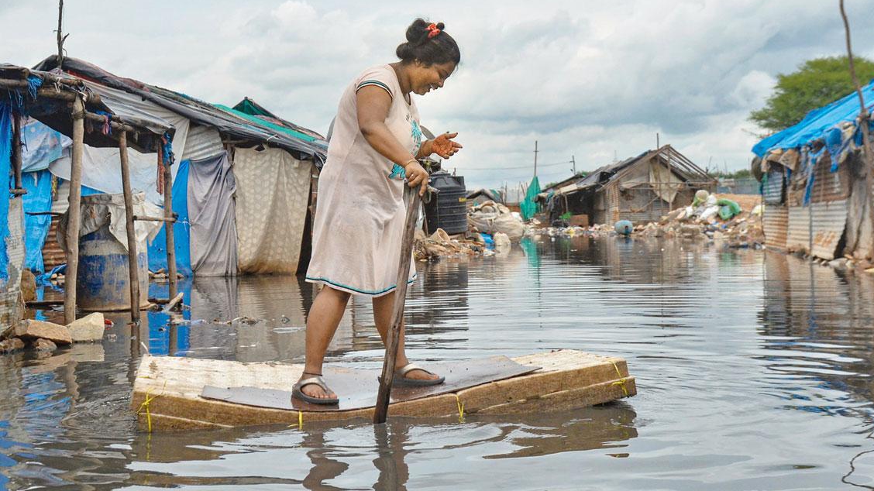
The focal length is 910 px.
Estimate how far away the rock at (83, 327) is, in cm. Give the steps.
Edge pixels: (66, 326), (105, 326)
True span ≈ 30.8 cm
Apparent span = 105 − 66 = 39 px
Distance = focal length × true span / apparent span = 910 × 30.8 / 39 = 718.7 cm
